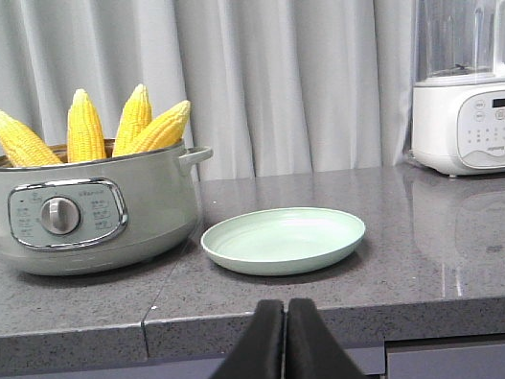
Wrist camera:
Please estimate how far the pot lies ahead of the gripper tips along its pointing axis. In centimeters, please. Answer: Around 37.1cm.
Can you confirm the pot lies to the right of the end effector? Reply YES or NO. Answer: NO.
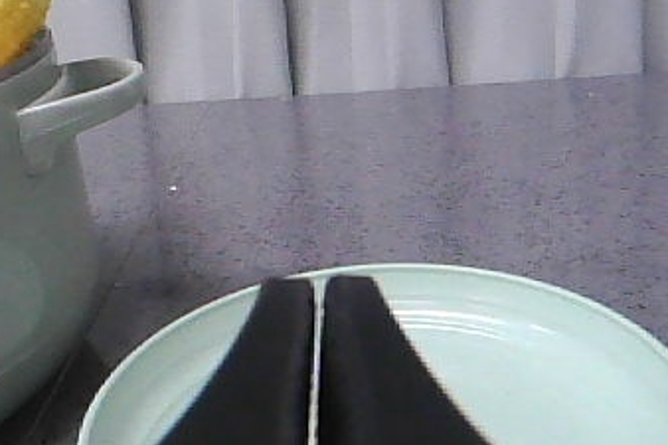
Please estimate how far the pale green plate near 558,392 lies ahead of the gripper tips along its pointing axis. In centimeters, please. Answer: Around 18.4cm.
Can you confirm the pale green plate near 558,392 lies to the right of the end effector? Reply YES or NO. Answer: YES.
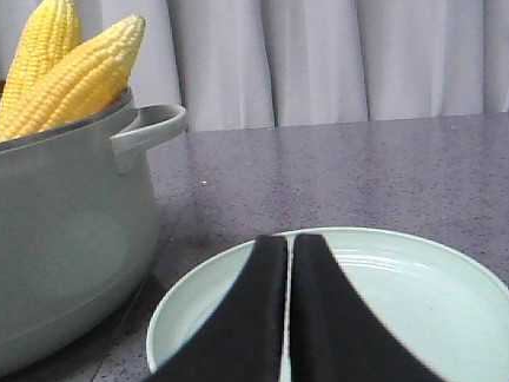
Please estimate how far the green plate lies ahead of the gripper tips along its pointing axis. In centimeters, please. Answer: Around 18.0cm.
Can you confirm the green plate lies to the right of the end effector? Reply YES or NO. Answer: YES.
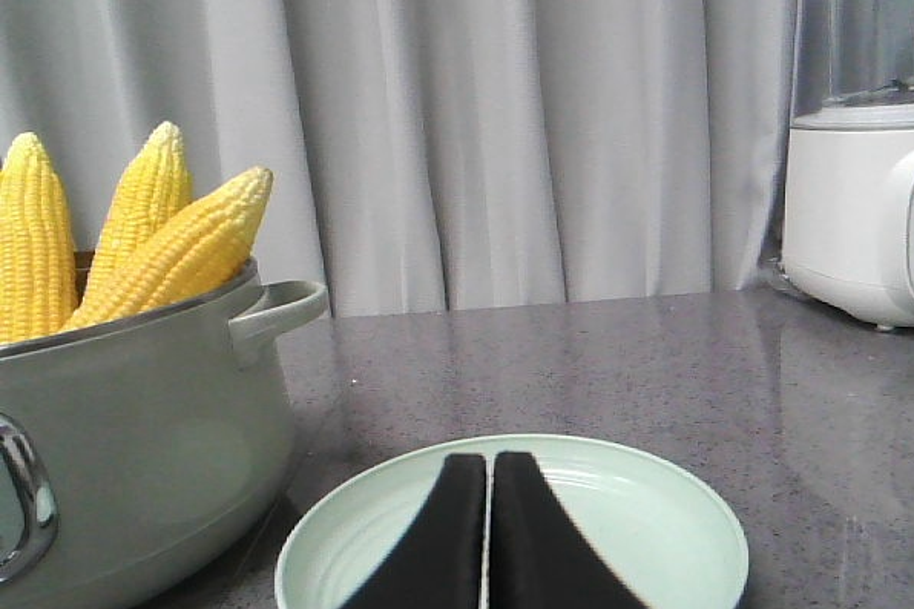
Please estimate how far the green plate near 644,511 lies ahead of the gripper tips along its pointing axis. In centimeters, please. Answer: Around 20.5cm.
Can you confirm the green plate near 644,511 lies to the right of the end effector? Reply YES or NO. Answer: YES.
